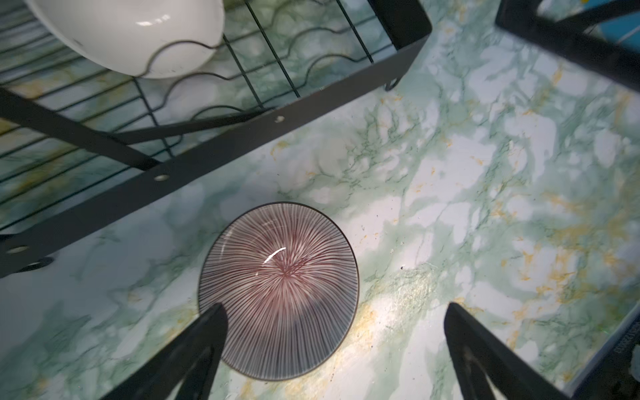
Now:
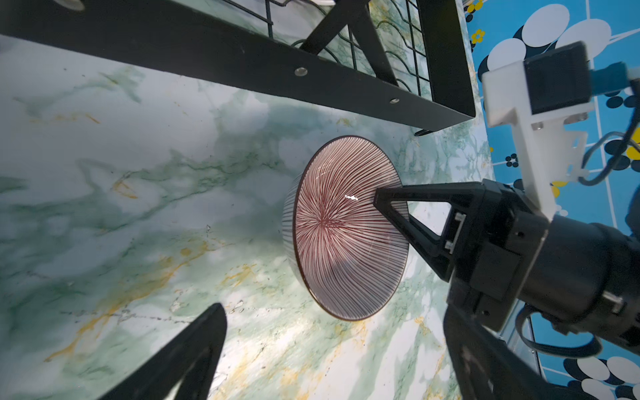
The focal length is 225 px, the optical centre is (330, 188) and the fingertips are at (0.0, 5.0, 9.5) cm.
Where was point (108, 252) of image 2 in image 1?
[139, 336]
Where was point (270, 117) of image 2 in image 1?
[205, 192]
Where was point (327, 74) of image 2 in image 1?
[183, 164]
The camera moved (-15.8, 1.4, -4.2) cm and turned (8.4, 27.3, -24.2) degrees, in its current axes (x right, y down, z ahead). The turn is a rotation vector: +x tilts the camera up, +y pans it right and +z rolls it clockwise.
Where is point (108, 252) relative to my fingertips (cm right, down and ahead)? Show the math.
Match in image 1: (139, 336)
Lens distortion: small
Corrected for the turn = (139, 336) rotated by (-8.4, -27.3, 24.2) degrees = (-504, 351)
Disparity in x = -504 - 108 = -612 px
Pixels from centre = -504 - 330 = -834 px
Depth = (focal length · move right - pixels from centre · move ahead) / disparity = (225 · (-15.8) - (-834) · (-4.2)) / (-612) = (-3555 - 3502.8) / (-612) = -7057.8 / (-612) = 11.5 cm
Right of the camera ≈ -11.4 cm
Down from the camera ≈ 3.1 cm
From the fingertips = (right, down, depth) - fingertips = (-11.4, 3.1, 11.5) - (0.0, 5.0, 9.5) = (-11.4, -1.9, 2.0) cm
Would the fingertips close on that exact spot? no
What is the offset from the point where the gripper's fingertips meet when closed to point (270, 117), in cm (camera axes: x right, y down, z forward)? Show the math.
Match in image 1: (205, 192)
Lens distortion: small
Corrected for the turn = (205, 192) rotated by (-8.4, -27.3, 24.2) degrees = (7, 125)
Disparity in x = 7 - 270 = -263 px
Pixels from centre = 7 - 330 = -323 px
Depth = (focal length · move right - pixels from centre · move ahead) / disparity = (225 · (-15.8) - (-323) · (-4.2)) / (-263) = (-3555 - 1356.6) / (-263) = -4911.6 / (-263) = 18.7 cm
Right of the camera ≈ -5.0 cm
Down from the camera ≈ -5.6 cm
From the fingertips = (right, down, depth) - fingertips = (-5.0, -5.6, 18.7) - (0.0, 5.0, 9.5) = (-5.0, -10.6, 9.2) cm
Would the fingertips close on that exact spot? no
